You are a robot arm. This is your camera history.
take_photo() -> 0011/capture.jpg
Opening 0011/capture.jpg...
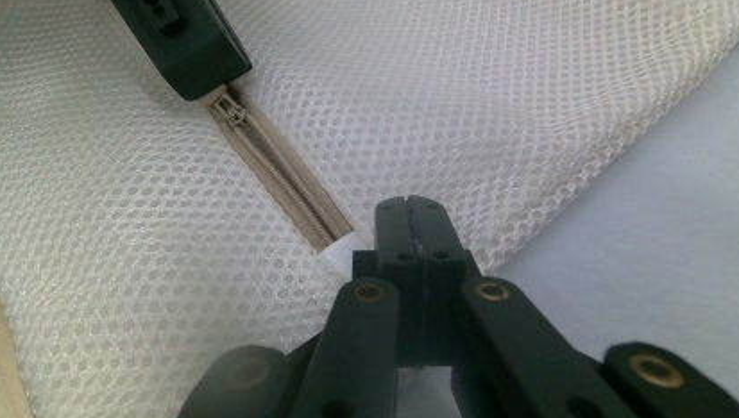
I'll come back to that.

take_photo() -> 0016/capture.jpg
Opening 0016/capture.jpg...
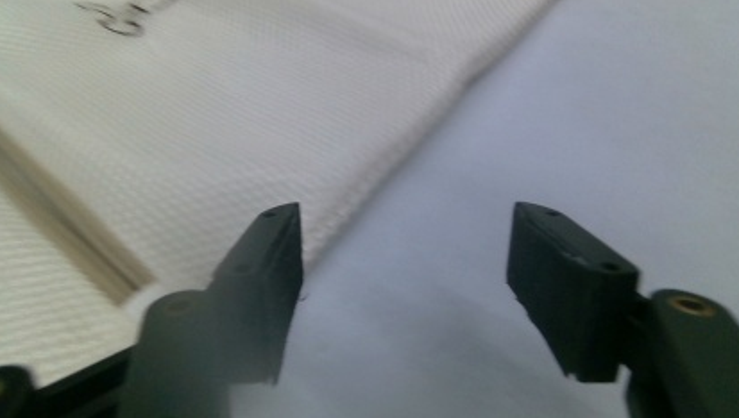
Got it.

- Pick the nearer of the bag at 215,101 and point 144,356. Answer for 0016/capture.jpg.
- Point 144,356
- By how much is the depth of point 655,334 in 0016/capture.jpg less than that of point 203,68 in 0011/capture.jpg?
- 4.9 cm
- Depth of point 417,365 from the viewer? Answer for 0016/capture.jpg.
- 12.3 cm
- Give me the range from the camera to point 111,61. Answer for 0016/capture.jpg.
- 21.1 cm
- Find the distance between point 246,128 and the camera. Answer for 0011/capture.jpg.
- 12.0 cm
